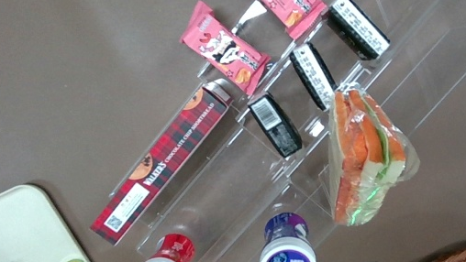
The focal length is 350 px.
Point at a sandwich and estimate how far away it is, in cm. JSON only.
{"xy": [364, 159], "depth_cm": 29.3}
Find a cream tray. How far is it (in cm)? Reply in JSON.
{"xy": [23, 222], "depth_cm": 56.4}
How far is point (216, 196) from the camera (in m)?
0.554
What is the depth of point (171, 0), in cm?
49.6
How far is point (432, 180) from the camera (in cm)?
55.8
